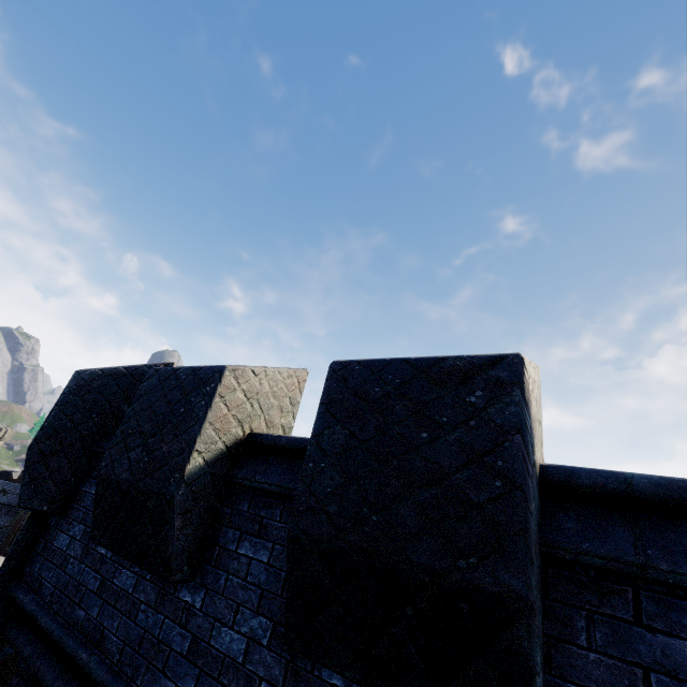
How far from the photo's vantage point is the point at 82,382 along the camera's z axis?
4.92m

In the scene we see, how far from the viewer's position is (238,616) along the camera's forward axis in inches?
101

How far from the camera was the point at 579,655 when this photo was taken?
64.6 inches

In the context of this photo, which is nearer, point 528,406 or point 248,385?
point 528,406

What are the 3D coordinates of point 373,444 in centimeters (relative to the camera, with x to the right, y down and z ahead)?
(18, 63, 212)

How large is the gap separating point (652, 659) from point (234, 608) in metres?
2.53

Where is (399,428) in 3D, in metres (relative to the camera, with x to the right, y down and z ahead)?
(0.34, 0.52, 2.09)

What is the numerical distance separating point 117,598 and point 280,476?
80.9 inches

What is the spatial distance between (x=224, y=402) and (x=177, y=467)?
2.19 ft

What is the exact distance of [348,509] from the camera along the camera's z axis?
200 centimetres

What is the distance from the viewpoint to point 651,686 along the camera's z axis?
150 centimetres

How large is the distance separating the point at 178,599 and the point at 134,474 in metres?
1.12

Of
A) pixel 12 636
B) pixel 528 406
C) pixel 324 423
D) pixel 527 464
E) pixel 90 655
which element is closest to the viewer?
pixel 527 464

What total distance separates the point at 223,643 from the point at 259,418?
1790 millimetres

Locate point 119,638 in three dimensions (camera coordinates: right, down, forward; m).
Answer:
(-1.96, 2.58, 3.00)

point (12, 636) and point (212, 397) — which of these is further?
point (12, 636)

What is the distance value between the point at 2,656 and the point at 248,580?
33.1 m

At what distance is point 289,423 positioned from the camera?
401cm

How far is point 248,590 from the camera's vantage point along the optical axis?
262cm

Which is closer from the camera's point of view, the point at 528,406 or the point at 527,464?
the point at 527,464

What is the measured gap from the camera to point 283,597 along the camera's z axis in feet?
8.10

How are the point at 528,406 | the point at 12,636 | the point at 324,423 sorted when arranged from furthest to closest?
the point at 12,636 → the point at 324,423 → the point at 528,406

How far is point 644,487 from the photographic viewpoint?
1.82 metres
